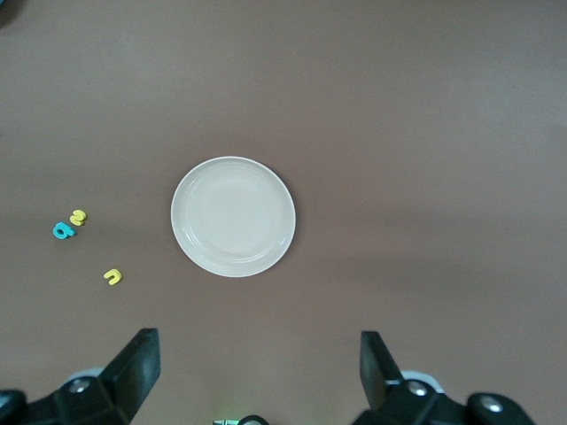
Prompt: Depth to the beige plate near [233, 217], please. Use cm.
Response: Approximately 56.4 centimeters.

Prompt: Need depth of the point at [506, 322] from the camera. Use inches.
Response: Approximately 23.6 inches.

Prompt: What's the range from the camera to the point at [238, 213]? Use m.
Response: Approximately 0.562 meters.

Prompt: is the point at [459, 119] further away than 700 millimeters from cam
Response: No.

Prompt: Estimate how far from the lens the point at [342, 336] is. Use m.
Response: Approximately 0.618 meters.

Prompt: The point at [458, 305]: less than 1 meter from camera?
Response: Yes.

